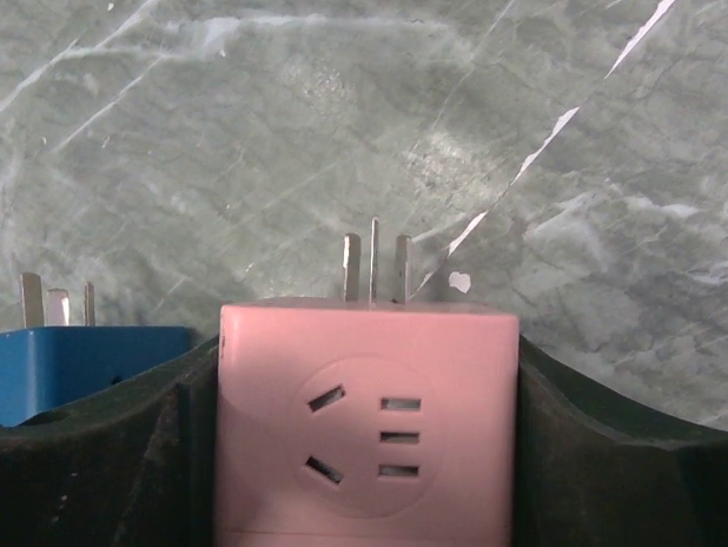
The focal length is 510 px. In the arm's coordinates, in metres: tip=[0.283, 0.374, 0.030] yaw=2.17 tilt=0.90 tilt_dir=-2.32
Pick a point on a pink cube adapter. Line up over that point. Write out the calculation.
Pink cube adapter: pixel (368, 383)
Where the gripper would land: (373, 327)
Offset right in the image ~ 0.015 m
Offset up in the image ~ -0.004 m
Image right, in the arm's axes = (cos(yaw), sin(yaw)) = (cos(2.17), sin(2.17)) = (-0.564, 0.826)
Image up, in the arm's axes = (-sin(yaw), cos(yaw)) = (-0.826, -0.564)
Move = offset right * image right + offset up * image up = 0.015 * (-0.564, 0.826) + (-0.004) * (-0.826, -0.564) = (-0.005, 0.015) m
Target = tip + move = (0.283, 0.374) + (-0.005, 0.015) = (0.278, 0.389) m
Distance to move = sqrt((-0.005)**2 + 0.015**2) = 0.016 m
Already lined up (within 0.02 m)? 0.016 < 0.02, so yes
